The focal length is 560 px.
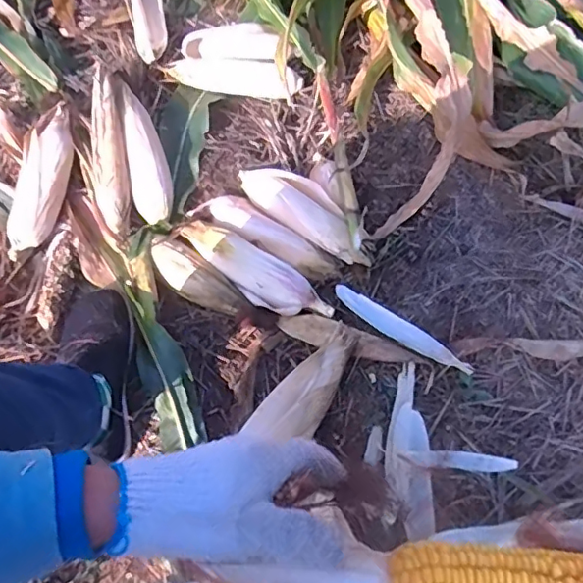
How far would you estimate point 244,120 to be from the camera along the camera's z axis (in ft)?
3.287

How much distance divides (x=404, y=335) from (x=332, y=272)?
0.477ft

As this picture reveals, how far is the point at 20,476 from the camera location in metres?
0.291

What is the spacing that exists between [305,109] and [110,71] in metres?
0.338

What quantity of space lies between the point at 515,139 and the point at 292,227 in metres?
0.412

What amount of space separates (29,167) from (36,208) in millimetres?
66

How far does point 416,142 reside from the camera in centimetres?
98.7

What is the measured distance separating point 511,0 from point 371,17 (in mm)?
256

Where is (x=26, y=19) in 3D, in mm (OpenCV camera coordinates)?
(-481, -494, 1020)

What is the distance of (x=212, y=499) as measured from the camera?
307 millimetres

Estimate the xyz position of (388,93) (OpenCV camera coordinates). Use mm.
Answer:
(179, -365, 1039)

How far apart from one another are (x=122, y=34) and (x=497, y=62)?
2.267 ft

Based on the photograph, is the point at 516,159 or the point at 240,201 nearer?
the point at 240,201

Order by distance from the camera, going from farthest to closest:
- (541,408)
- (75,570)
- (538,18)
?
1. (538,18)
2. (541,408)
3. (75,570)

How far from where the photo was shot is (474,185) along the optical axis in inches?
37.48

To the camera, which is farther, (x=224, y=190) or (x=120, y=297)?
(x=224, y=190)

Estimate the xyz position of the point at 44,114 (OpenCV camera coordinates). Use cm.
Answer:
(-39.7, -28.5, 90.5)

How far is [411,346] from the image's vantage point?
81.4 cm

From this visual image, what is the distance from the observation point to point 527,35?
983 mm

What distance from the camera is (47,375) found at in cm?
62.0

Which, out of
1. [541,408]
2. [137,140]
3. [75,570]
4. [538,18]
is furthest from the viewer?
[538,18]

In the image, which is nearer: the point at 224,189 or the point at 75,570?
the point at 75,570

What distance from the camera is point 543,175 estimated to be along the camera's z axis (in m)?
1.020
